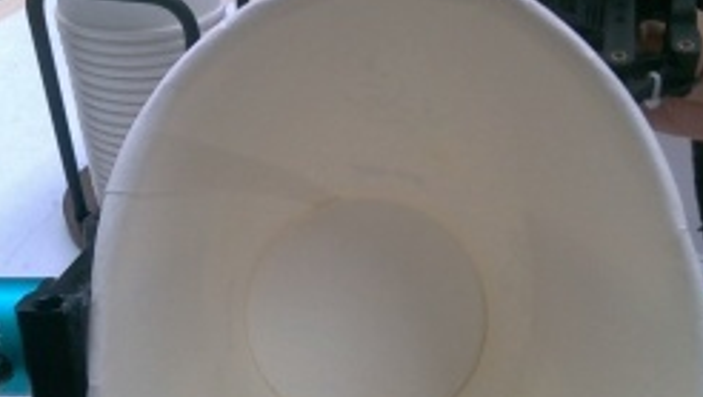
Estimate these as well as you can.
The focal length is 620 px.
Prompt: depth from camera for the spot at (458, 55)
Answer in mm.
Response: Estimated at 83 mm.

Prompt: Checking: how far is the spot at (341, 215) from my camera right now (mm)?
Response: It's about 96 mm away.

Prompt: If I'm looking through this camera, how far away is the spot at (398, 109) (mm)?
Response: Looks like 88 mm.

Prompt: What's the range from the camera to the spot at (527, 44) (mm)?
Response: Estimated at 79 mm.

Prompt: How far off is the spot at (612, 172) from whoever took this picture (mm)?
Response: It's about 79 mm away.

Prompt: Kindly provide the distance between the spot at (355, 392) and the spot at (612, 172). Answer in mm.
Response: approx 51 mm

